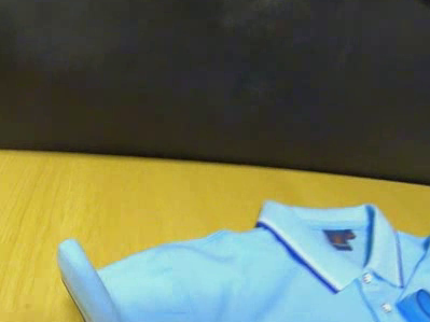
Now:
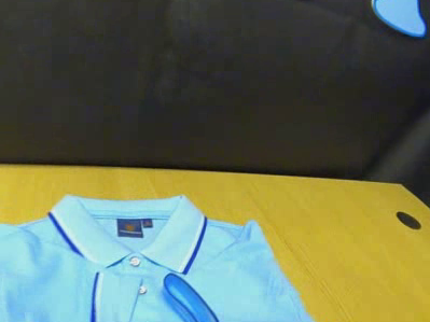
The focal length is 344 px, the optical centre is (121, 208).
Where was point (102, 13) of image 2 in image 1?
[309, 0]
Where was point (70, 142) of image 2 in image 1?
[258, 137]
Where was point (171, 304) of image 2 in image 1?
[418, 321]
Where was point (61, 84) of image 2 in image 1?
[263, 70]
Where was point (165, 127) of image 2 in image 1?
[346, 129]
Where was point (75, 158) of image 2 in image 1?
[259, 155]
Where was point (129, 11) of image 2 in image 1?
[332, 3]
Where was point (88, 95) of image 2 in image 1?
[287, 86]
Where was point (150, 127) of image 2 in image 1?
[334, 128]
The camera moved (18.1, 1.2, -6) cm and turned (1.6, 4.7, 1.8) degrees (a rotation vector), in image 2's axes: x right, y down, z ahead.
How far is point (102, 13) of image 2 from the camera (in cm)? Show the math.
In image 1: (309, 0)
Lens distortion: too large to triangulate
Estimated depth ≈ 32.8 cm
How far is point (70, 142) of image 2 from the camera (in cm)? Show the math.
In image 1: (258, 137)
Lens distortion: too large to triangulate
Estimated depth ≈ 42.1 cm
